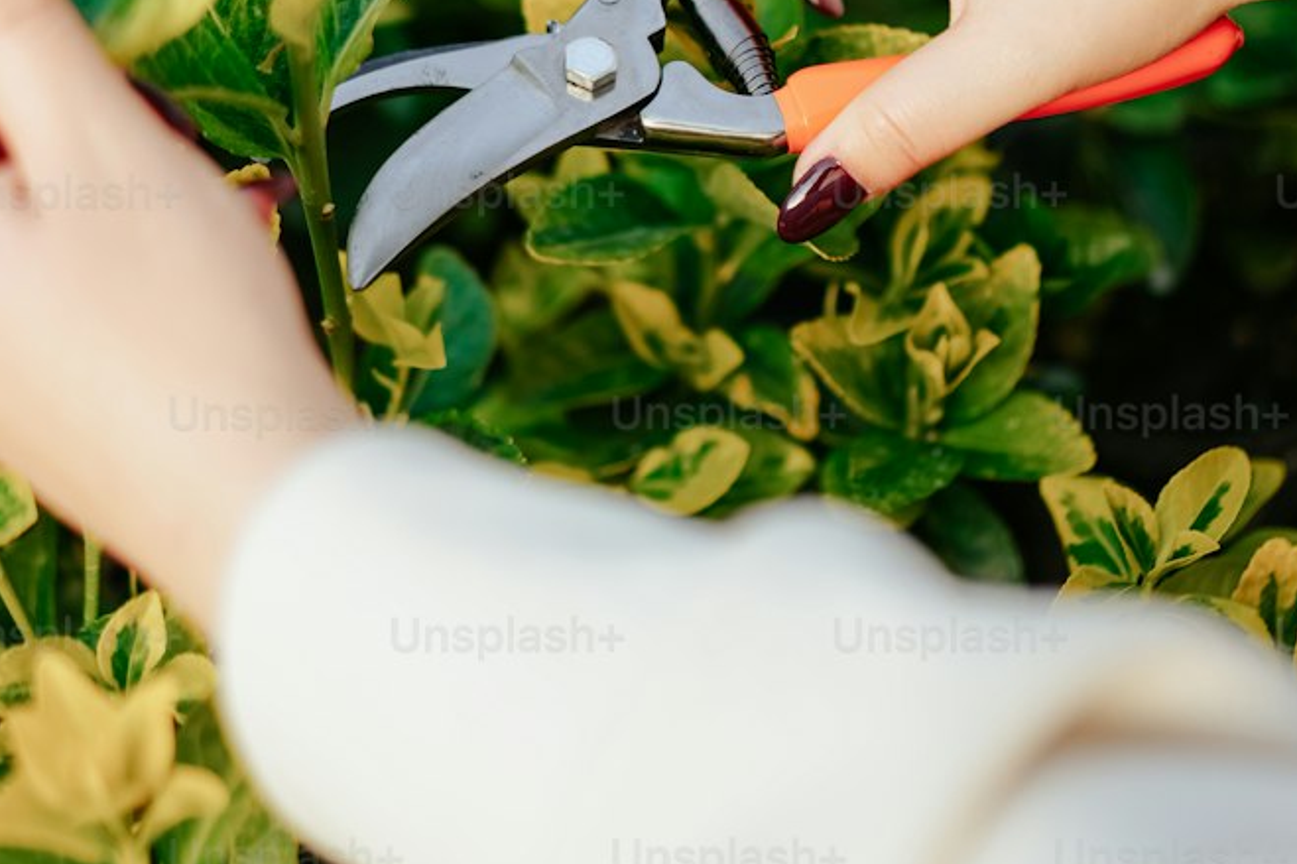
The plant stem at (302, 89) and the point at (636, 369) differ in depth, and the closer of them is the plant stem at (302, 89).
In the depth comparison of the point at (1238, 843) and the pruning shears at (652, 87), the closer one is the point at (1238, 843).
From the camera's viewpoint, the farther of the point at (166, 325) and the orange handle at (1148, 77) is the orange handle at (1148, 77).
The orange handle at (1148, 77) and the plant stem at (302, 89) are 175 mm apart.
Along the camera's viewing axis, the point at (981, 81) is 590 mm out.
The actual distance between the point at (166, 325) and the pruning shears at (652, 87) is close to 164 mm.
